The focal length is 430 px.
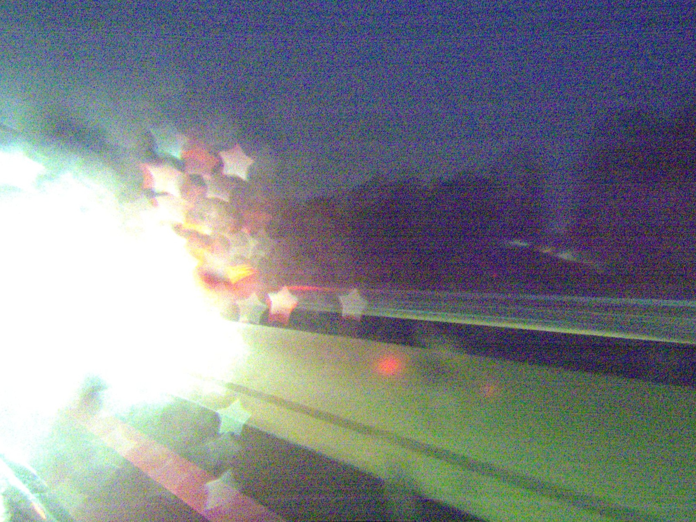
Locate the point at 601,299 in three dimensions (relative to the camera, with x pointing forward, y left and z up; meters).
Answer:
(25.51, -15.32, -2.27)

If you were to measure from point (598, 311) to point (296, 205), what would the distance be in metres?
28.0

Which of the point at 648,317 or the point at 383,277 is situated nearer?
the point at 648,317

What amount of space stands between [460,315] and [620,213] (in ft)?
118

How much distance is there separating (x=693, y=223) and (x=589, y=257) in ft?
24.4

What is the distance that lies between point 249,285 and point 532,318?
1786 inches

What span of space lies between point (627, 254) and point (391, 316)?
104 feet

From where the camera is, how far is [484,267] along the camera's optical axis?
123 ft

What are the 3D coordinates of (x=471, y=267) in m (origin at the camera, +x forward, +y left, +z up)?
(38.18, -10.99, -0.59)

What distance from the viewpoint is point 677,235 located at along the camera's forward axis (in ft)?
104

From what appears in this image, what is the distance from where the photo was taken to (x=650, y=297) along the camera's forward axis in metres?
26.5

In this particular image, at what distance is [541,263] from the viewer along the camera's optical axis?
3447 centimetres

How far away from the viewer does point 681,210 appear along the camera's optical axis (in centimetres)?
3150

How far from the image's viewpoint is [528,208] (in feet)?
133

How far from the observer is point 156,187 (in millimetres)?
1771

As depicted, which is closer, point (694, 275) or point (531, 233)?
point (694, 275)

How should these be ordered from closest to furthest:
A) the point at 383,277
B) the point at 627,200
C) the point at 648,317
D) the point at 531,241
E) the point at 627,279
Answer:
the point at 648,317 → the point at 627,279 → the point at 627,200 → the point at 531,241 → the point at 383,277

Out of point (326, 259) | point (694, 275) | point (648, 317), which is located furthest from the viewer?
point (326, 259)

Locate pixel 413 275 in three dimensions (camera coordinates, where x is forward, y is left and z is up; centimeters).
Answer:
(4114, -627, -135)

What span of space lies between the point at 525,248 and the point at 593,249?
7.83 metres

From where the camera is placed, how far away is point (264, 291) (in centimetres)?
4949

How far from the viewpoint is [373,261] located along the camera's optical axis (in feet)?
159

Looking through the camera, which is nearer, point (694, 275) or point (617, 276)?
point (694, 275)
